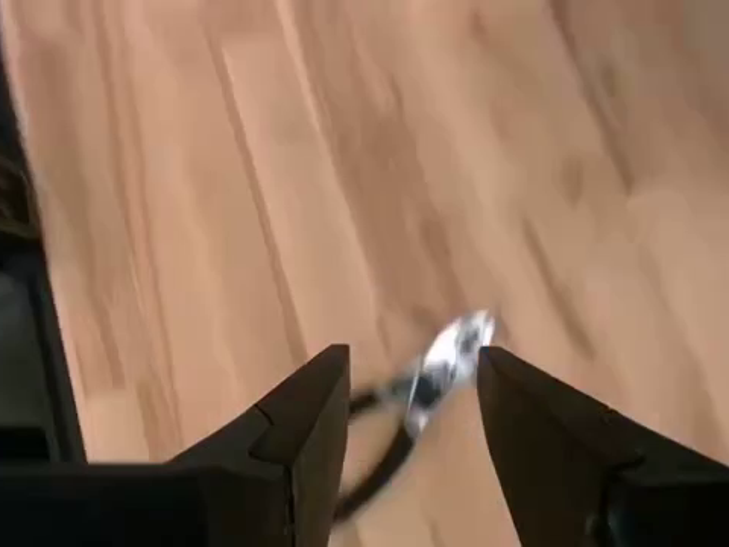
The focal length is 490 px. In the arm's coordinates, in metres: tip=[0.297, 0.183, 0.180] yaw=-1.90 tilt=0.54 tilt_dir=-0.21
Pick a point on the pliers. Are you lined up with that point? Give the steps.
Pliers: at (421, 397)
Where the gripper would land: (409, 360)
Offset right in the image: about 0.007 m
Offset up in the image: about -0.021 m
Image right, in the arm's axes = (cos(yaw), sin(yaw)) = (cos(-1.90), sin(-1.90)) = (-0.323, -0.946)
Image up, in the arm's axes = (-sin(yaw), cos(yaw)) = (0.946, -0.323)
Move = offset right * image right + offset up * image up = 0.007 * (-0.323, -0.946) + (-0.021) * (0.946, -0.323) = (-0.022, 0.000) m
Target = tip + move = (0.297, 0.183) + (-0.022, 0.000) = (0.275, 0.183) m
Length of the move = sqrt((-0.022)^2 + 0.000^2) = 0.022 m
Lined up (within 0.02 m)? 0.022 >= 0.02, so no
